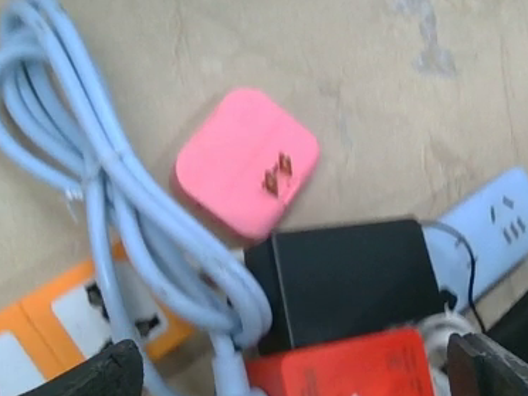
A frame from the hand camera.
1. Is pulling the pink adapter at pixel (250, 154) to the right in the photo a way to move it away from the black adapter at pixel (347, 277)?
No.
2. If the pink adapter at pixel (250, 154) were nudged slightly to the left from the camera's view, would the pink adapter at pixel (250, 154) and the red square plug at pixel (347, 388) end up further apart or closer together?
Further apart.
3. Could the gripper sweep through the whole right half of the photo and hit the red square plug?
Yes.
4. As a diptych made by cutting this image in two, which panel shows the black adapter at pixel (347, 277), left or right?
Right.
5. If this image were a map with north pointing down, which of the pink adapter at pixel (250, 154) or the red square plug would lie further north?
The red square plug.
